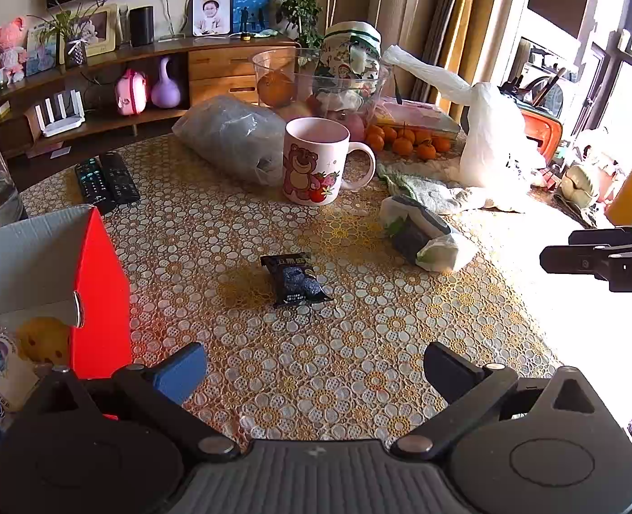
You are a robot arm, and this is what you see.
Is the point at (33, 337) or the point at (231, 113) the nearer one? The point at (33, 337)
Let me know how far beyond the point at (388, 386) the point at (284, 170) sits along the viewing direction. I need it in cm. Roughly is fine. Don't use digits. Fifteen centimetres
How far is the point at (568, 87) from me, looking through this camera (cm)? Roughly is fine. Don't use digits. One hundred sixty-one centimetres
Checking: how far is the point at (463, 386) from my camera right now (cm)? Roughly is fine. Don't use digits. Nine centimetres
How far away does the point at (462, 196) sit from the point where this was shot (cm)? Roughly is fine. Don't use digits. Forty-eight centimetres
